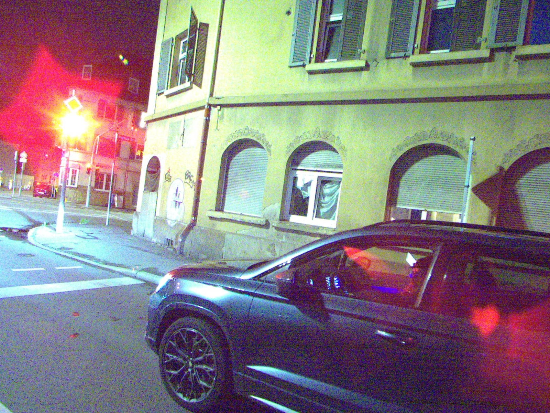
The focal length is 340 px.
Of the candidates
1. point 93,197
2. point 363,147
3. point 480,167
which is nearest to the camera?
point 480,167

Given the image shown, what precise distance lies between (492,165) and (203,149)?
622cm

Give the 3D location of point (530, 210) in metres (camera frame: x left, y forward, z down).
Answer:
(-4.38, 6.05, 0.07)

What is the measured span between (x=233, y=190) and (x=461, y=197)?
196 inches

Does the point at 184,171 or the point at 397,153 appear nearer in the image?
the point at 397,153

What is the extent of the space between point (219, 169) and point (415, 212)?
4634 mm

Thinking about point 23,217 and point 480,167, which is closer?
point 480,167

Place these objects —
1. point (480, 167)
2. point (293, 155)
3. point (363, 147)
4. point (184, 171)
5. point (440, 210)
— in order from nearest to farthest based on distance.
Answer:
point (480, 167) < point (440, 210) < point (363, 147) < point (293, 155) < point (184, 171)

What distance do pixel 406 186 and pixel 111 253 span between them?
7.08 metres

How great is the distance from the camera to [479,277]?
2028 millimetres

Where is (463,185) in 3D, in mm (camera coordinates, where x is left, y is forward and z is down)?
(-3493, 6505, -373)

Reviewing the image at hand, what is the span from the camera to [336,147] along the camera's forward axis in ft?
23.9

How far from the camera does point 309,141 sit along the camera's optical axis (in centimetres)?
751

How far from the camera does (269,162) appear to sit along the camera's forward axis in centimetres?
787

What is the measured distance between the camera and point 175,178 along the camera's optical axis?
388 inches

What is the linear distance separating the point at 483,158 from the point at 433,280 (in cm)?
493

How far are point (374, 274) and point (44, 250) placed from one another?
786 centimetres

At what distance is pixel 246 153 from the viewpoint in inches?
334

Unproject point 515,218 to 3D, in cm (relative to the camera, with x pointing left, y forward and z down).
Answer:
(-418, 612, 21)

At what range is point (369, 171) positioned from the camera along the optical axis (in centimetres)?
697

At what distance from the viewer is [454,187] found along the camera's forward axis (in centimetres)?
652

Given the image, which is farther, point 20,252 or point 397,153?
point 20,252

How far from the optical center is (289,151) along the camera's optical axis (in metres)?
7.71
